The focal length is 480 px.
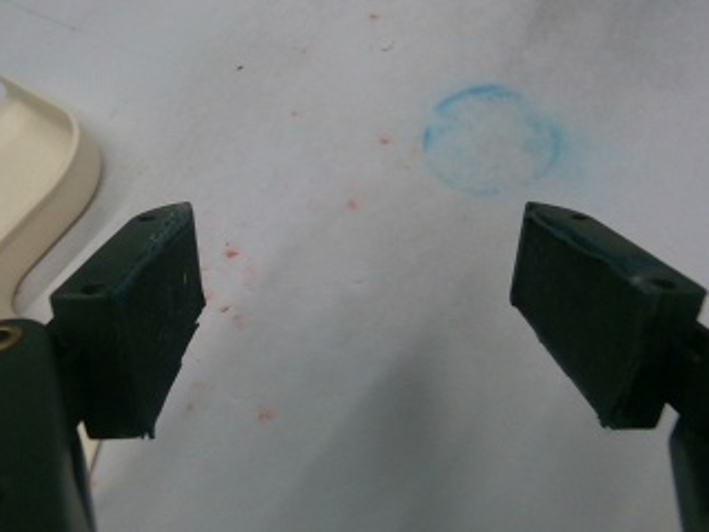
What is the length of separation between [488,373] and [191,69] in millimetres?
188

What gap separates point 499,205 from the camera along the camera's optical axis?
15.6 cm

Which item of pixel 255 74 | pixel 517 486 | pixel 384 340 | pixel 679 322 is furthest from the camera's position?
pixel 255 74

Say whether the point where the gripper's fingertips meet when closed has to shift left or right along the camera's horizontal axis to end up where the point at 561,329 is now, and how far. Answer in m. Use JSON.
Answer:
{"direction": "right", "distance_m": 0.040}

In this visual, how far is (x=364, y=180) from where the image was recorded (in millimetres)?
171

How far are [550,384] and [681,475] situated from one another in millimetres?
56

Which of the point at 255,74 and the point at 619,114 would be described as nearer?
the point at 619,114

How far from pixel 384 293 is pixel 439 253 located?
0.85 inches

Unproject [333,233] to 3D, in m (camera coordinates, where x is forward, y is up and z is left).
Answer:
(0.164, 0.011, 0.007)

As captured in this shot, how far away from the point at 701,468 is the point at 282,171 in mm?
150

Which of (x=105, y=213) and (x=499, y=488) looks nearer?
(x=499, y=488)

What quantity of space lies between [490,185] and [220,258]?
0.095 metres

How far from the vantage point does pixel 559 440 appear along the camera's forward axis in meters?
0.122

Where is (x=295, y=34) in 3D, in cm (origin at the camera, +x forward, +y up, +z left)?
(21.8, 10.6, 2.7)

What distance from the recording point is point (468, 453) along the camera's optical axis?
124mm

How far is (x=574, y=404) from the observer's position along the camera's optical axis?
0.125m

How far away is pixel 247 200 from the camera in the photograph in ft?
0.584

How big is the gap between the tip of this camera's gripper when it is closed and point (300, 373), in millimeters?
53

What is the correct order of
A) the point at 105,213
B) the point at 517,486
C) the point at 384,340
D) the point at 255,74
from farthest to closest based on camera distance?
the point at 255,74
the point at 105,213
the point at 384,340
the point at 517,486

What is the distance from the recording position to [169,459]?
0.453 ft

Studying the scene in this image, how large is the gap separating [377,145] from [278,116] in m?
0.047

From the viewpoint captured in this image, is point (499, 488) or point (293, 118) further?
point (293, 118)

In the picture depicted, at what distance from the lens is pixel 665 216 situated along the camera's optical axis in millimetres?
144

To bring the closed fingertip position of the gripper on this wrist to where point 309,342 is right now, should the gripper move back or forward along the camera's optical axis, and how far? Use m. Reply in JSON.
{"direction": "forward", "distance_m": 0.039}

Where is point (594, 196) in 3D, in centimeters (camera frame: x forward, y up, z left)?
(15.1, 2.2, -7.4)

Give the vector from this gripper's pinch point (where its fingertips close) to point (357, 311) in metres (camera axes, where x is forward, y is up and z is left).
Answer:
(0.041, -0.019, -0.001)

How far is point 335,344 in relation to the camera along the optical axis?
145mm
